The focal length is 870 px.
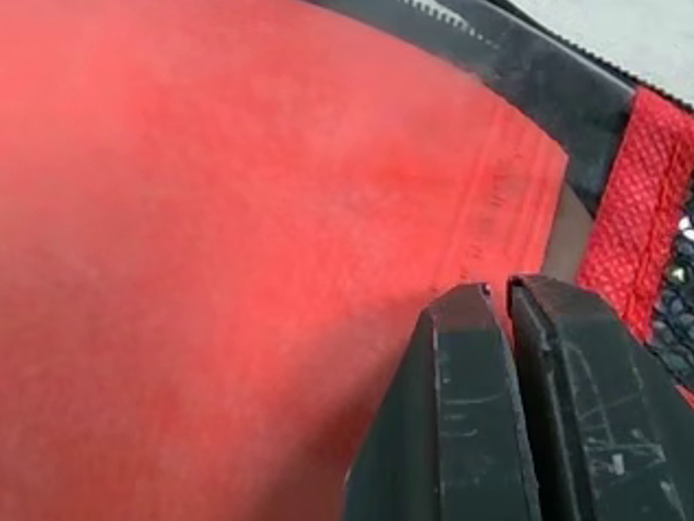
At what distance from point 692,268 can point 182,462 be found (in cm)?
7.0

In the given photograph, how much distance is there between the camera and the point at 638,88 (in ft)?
0.41

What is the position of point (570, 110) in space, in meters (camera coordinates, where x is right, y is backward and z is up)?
(0.033, -0.123, 0.022)

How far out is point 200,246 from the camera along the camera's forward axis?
112 mm

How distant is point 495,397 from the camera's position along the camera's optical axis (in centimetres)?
7.2

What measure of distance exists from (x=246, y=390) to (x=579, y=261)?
4.7cm

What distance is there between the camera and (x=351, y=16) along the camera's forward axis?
130 millimetres

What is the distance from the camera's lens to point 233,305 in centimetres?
10.8

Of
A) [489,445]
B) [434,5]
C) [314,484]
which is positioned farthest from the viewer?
[434,5]

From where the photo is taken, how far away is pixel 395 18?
131mm

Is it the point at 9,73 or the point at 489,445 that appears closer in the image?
the point at 489,445

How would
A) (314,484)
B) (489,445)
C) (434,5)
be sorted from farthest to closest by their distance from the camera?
(434,5) → (314,484) → (489,445)

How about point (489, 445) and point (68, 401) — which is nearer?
point (489, 445)

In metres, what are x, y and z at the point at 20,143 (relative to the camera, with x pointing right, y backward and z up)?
(-0.043, -0.117, 0.016)

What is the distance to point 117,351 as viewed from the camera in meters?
0.10

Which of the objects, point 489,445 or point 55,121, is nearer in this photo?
point 489,445

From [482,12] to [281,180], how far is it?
0.145 feet

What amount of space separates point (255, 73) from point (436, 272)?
0.04m

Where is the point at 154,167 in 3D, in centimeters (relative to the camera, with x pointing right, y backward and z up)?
(-2.5, -11.7, 1.3)

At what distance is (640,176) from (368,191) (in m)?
0.04

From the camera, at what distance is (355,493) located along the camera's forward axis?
0.07 metres

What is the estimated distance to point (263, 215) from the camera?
11.4 centimetres
